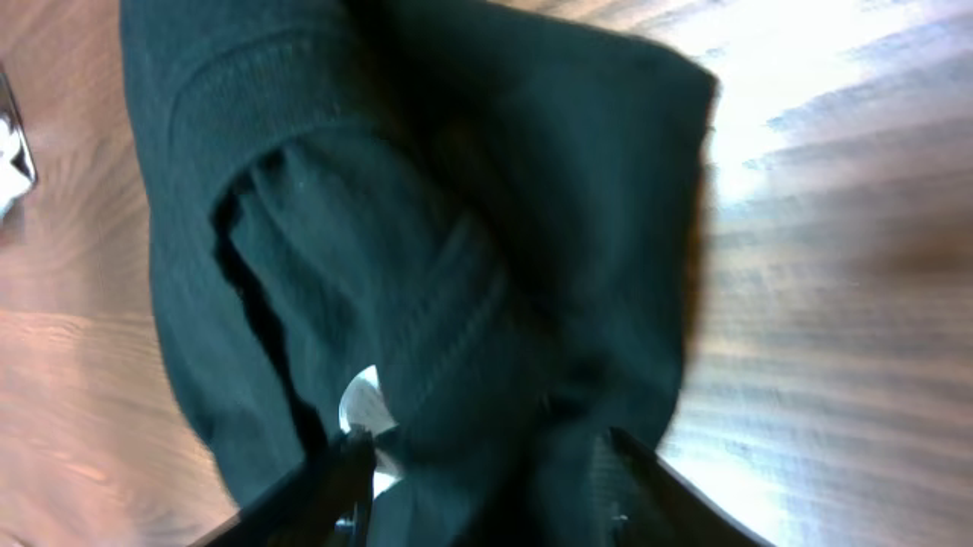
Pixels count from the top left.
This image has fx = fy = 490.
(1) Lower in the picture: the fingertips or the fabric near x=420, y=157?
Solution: the fingertips
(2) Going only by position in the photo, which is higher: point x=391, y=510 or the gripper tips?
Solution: the gripper tips
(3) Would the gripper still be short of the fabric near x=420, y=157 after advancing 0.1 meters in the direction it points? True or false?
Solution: false
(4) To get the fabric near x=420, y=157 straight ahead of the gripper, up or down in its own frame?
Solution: up
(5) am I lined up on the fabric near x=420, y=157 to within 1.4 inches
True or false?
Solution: false
